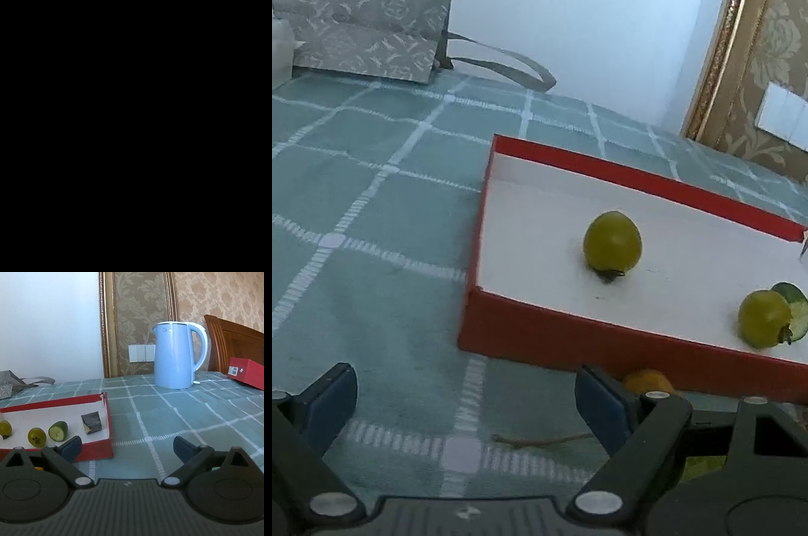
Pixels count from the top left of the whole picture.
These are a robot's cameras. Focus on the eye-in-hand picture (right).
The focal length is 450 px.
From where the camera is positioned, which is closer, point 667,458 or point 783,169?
point 667,458

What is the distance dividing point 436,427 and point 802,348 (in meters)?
0.25

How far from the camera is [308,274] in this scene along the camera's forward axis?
0.20 metres

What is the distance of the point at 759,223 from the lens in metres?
0.38

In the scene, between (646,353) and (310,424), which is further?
(646,353)

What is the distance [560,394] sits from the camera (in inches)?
7.39

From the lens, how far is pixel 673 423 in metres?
0.09

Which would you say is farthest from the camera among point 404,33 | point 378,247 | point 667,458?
point 404,33

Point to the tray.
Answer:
[592, 338]

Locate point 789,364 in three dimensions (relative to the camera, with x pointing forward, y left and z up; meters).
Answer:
(0.198, -0.126, -0.047)

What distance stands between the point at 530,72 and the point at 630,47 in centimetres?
25.9

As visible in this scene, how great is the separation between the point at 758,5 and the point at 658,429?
787mm

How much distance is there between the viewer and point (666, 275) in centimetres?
29.1

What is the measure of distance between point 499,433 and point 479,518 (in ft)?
0.35

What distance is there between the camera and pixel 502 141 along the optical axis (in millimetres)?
325

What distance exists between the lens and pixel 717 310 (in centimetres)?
27.5

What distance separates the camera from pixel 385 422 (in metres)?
0.15

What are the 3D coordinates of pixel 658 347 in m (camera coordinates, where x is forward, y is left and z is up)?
(0.189, -0.052, -0.034)
